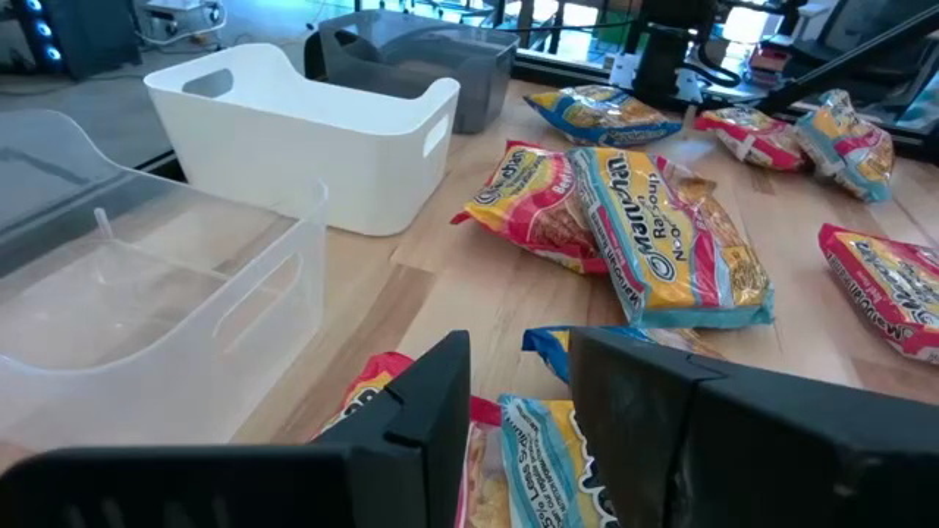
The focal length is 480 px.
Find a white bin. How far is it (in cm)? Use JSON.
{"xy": [269, 129], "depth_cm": 30.4}
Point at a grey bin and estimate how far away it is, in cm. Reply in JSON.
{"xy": [392, 50], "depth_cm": 60.3}
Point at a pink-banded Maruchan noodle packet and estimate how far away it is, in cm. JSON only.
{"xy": [885, 269], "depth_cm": 32.7}
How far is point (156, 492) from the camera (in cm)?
3.5
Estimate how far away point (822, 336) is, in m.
0.31
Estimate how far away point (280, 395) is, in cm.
23.2
